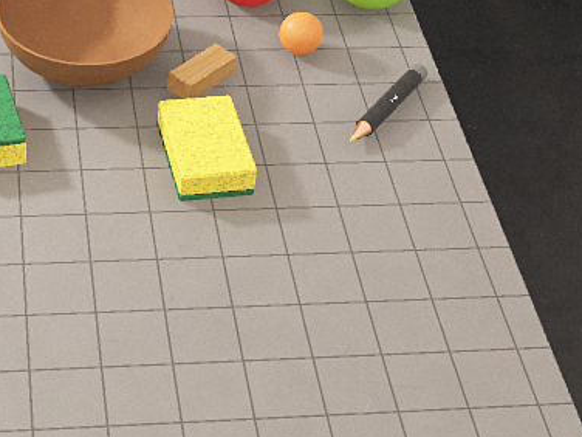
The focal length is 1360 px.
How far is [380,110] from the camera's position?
3.945ft

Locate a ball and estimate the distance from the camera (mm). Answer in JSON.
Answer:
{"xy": [301, 33], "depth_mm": 1242}

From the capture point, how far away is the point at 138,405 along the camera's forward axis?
0.961 meters

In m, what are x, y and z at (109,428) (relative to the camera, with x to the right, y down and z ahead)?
(-0.126, 0.146, 0.943)

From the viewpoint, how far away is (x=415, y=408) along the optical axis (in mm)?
995

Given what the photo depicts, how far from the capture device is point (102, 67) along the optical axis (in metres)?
1.140

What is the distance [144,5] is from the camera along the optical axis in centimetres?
124.2

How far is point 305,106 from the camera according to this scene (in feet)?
4.001

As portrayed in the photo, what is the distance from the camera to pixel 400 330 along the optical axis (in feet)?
3.430

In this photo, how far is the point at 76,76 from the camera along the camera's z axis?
1146 millimetres
